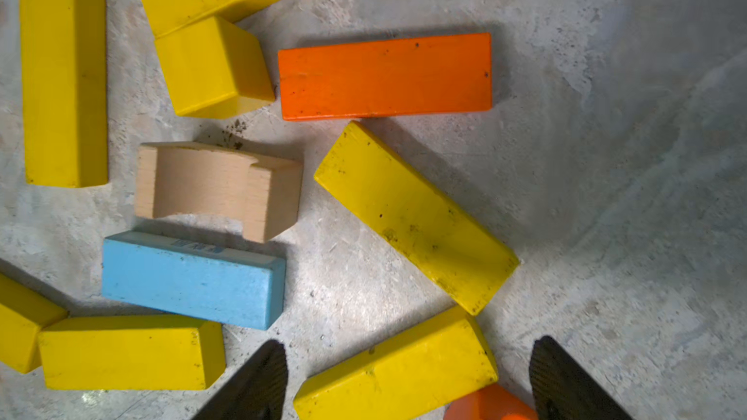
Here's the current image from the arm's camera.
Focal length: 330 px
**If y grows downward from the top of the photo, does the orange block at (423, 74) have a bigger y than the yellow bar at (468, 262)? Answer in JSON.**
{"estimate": "no"}

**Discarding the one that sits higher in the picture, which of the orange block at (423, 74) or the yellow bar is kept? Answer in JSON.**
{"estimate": "the yellow bar"}

